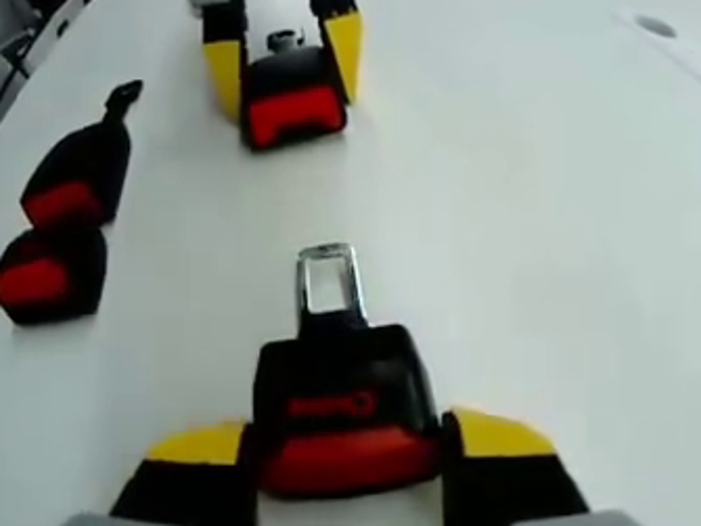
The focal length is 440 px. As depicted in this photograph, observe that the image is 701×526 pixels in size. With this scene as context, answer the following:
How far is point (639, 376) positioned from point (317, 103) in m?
0.180

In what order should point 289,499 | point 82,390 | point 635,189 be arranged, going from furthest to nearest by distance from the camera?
point 635,189, point 82,390, point 289,499

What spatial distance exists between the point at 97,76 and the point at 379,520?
1.293 ft

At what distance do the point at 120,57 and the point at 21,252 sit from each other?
0.884 ft

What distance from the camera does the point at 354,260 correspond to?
0.551 ft

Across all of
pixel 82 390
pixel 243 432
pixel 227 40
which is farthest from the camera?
pixel 227 40

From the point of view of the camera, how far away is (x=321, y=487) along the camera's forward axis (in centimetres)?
10.6

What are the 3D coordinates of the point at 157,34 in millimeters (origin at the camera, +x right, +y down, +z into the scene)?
(-187, -219, 358)

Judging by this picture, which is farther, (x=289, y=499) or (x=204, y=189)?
(x=204, y=189)

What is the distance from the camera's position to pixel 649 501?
0.102m

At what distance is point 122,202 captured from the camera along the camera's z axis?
0.211 m

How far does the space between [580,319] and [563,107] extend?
0.136 m

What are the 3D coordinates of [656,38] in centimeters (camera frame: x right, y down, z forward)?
(26.2, -18.1, 27.2)

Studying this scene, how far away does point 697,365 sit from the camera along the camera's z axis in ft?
0.410

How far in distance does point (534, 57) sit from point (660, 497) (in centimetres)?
26.4

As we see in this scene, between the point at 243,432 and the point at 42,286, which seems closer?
the point at 243,432

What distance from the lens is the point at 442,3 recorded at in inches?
12.69

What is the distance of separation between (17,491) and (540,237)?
0.775 ft

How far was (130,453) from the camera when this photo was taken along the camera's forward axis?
132mm

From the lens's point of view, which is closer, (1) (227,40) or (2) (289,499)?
(2) (289,499)

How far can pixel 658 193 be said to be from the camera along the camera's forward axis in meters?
0.175

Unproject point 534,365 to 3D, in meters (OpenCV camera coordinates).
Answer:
(0.062, 0.036, 0.138)

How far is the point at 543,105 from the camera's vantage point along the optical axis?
0.727 feet
